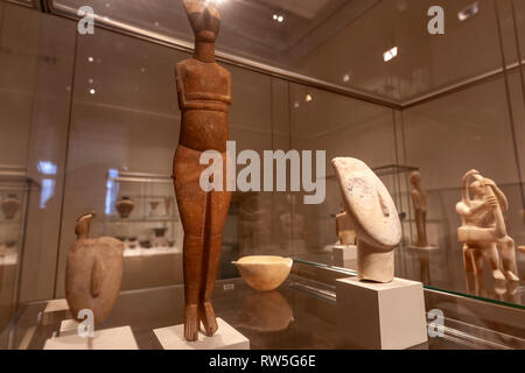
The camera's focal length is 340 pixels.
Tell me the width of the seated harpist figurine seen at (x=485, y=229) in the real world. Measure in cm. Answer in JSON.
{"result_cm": 12.6}
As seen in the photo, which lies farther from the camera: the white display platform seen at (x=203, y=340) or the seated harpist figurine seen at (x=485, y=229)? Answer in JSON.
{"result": "seated harpist figurine"}
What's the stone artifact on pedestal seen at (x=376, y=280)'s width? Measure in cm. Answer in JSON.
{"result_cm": 16.3}
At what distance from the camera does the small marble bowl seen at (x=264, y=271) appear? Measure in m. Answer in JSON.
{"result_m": 0.922}
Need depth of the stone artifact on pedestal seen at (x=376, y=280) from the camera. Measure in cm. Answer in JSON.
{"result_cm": 70.3}
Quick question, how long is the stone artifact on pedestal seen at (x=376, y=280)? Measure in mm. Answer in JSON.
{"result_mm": 377}
